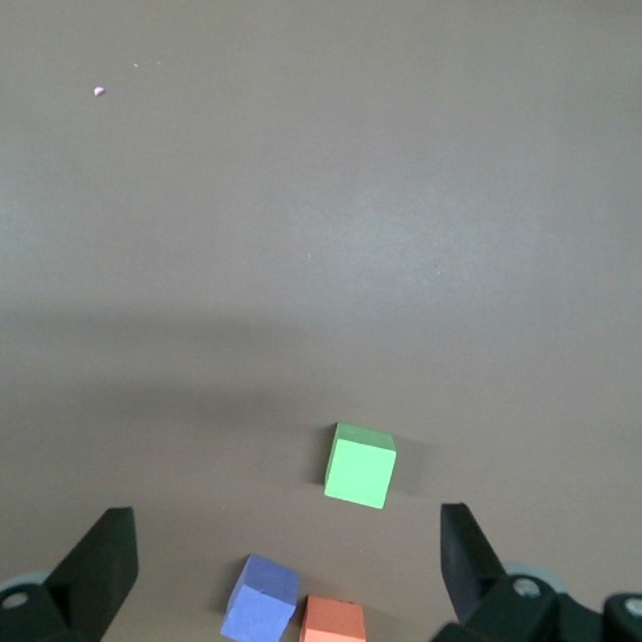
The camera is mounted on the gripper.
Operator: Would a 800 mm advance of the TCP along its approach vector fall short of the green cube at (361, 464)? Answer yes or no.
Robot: no
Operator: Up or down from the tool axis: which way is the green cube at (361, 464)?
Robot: Shift down.
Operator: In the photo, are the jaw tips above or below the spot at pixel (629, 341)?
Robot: In the photo, the jaw tips are below the spot at pixel (629, 341).
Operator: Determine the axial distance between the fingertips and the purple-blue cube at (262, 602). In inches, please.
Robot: 12.7 in along the approach axis.
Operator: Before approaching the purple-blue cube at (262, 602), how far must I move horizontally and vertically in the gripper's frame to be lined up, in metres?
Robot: It's 0.047 m left and 0.259 m down.
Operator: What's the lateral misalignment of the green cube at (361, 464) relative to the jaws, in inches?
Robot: 2.0 in right, approximately.
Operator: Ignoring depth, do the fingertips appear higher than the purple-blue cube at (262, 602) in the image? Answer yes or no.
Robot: Yes.
